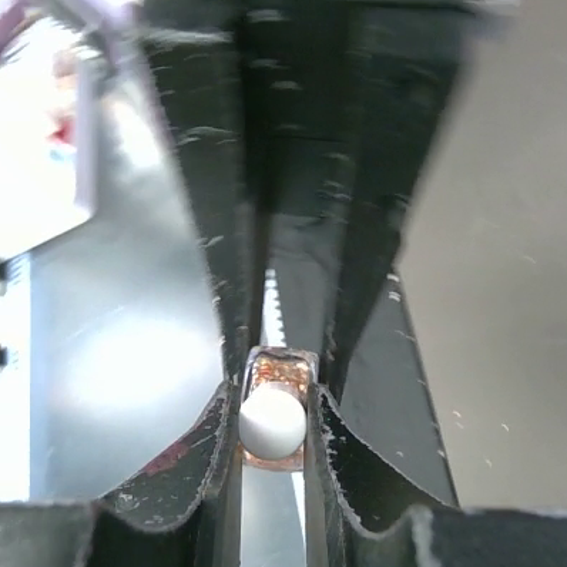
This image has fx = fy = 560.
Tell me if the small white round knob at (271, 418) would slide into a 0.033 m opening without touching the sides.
Yes.

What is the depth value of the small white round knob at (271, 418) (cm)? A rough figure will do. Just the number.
12

